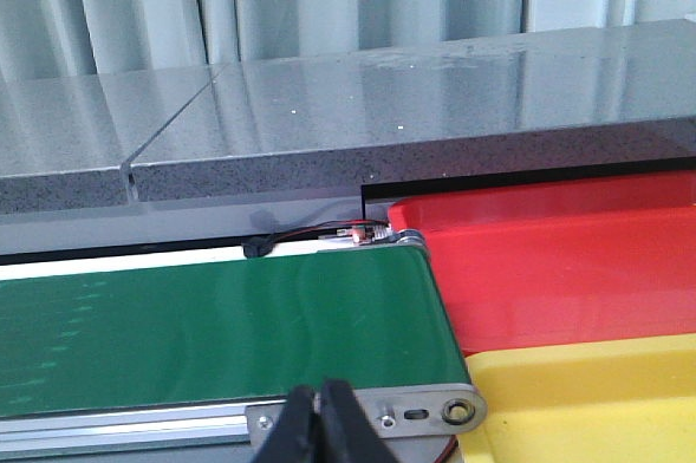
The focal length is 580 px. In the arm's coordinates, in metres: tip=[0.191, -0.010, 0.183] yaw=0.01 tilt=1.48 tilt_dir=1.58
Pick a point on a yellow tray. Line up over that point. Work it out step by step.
Yellow tray: pixel (581, 454)
Where the gripper would land: below the picture
Error right in the picture: about 0.128 m
Error up in the picture: about 0.152 m
Picture right, in the arm's axes = (cos(yaw), sin(yaw)) = (cos(0.01), sin(0.01)) = (1.000, 0.010)
Picture up, in the arm's axes = (-sin(yaw), cos(yaw)) = (-0.010, 1.000)
Move = error right * picture right + error up * picture up = 0.128 * (1.000, 0.010) + 0.152 * (-0.010, 1.000) = (0.126, 0.153) m
New position = tip + move = (0.191, -0.010) + (0.126, 0.153) = (0.317, 0.143) m
Length of the move = sqrt(0.126^2 + 0.153^2) = 0.198 m
Lined up already (within 0.02 m)? 0.198 >= 0.02, so no
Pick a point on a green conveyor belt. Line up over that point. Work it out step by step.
Green conveyor belt: pixel (259, 327)
Where the gripper would land: below the picture
Error right in the picture: about -0.044 m
Error up in the picture: about 0.199 m
Picture right, in the arm's axes = (cos(yaw), sin(yaw)) = (cos(0.01), sin(0.01)) = (1.000, 0.010)
Picture up, in the arm's axes = (-sin(yaw), cos(yaw)) = (-0.010, 1.000)
Move = error right * picture right + error up * picture up = -0.044 * (1.000, 0.010) + 0.199 * (-0.010, 1.000) = (-0.046, 0.199) m
New position = tip + move = (0.191, -0.010) + (-0.046, 0.199) = (0.145, 0.189) m
Length of the move = sqrt((-0.046)^2 + 0.199^2) = 0.204 m
Lined up already (within 0.02 m)? 0.204 >= 0.02, so no
